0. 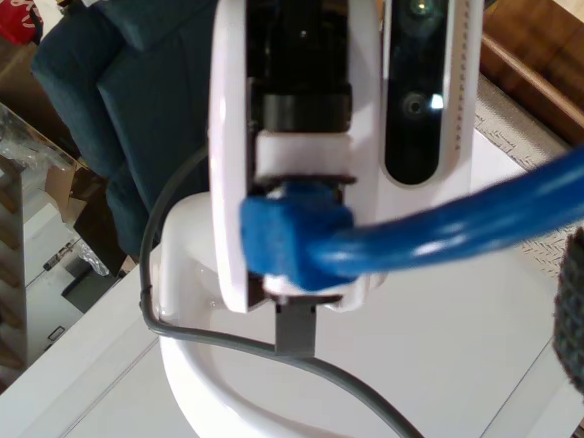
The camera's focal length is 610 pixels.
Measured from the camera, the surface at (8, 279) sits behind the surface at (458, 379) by 2.78 meters.
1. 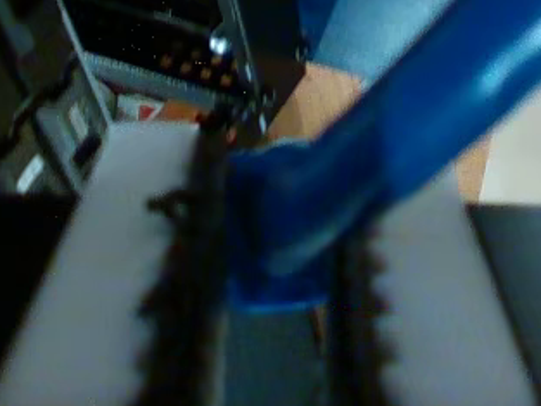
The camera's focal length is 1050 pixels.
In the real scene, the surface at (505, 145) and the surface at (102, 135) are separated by 0.17 meters, point to point.
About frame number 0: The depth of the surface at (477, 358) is 1.47 meters.
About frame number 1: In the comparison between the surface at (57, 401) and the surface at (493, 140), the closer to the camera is the surface at (57, 401).
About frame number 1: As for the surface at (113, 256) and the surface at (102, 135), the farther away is the surface at (102, 135).
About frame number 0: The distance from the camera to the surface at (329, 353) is 1.43 meters.
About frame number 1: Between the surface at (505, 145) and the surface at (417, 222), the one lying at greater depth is the surface at (505, 145).
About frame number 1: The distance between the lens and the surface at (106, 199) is 0.09 meters.
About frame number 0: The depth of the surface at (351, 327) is 1.45 meters.
